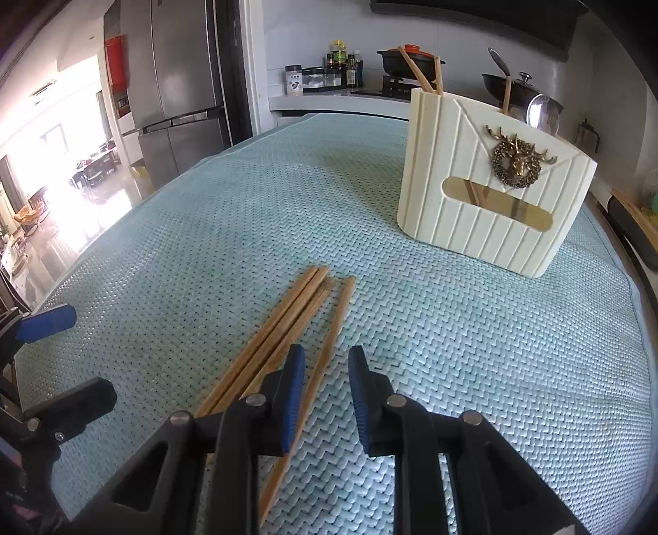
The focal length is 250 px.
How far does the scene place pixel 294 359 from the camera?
10.7 centimetres

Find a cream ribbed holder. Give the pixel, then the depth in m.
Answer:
(485, 198), 0.151 m

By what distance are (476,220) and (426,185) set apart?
4.8 cm

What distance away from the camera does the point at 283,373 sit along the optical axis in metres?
0.097

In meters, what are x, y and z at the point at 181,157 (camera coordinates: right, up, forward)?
(-0.681, 0.604, 0.943)

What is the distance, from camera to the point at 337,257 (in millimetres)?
198

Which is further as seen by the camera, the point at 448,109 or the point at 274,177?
the point at 274,177

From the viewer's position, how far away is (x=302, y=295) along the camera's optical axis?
0.168 metres

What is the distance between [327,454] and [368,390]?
0.156 feet

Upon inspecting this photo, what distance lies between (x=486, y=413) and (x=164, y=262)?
27.8cm

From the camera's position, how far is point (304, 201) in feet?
0.853

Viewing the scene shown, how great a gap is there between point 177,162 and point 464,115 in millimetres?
1289

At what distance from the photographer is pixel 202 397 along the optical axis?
0.123 meters

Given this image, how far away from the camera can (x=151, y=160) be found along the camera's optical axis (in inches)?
42.21

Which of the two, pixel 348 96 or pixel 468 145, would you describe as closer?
pixel 468 145

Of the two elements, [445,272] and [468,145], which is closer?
[468,145]

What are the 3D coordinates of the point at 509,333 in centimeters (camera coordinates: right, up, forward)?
(13.0, -3.4, 14.1)

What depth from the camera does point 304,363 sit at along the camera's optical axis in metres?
0.112
